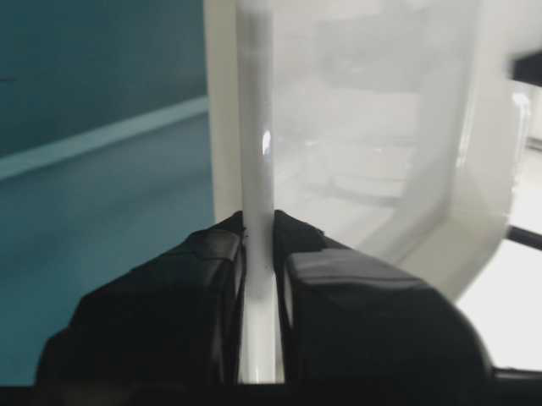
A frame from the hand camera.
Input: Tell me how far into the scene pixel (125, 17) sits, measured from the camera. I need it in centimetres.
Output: about 34.0 centimetres
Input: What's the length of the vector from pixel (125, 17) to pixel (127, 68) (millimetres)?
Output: about 32 millimetres
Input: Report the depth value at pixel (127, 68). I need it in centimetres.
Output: about 35.5 centimetres
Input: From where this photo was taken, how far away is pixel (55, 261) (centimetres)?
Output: about 35.9 centimetres
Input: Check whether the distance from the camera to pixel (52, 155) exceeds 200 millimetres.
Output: yes
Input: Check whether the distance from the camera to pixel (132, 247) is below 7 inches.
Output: no
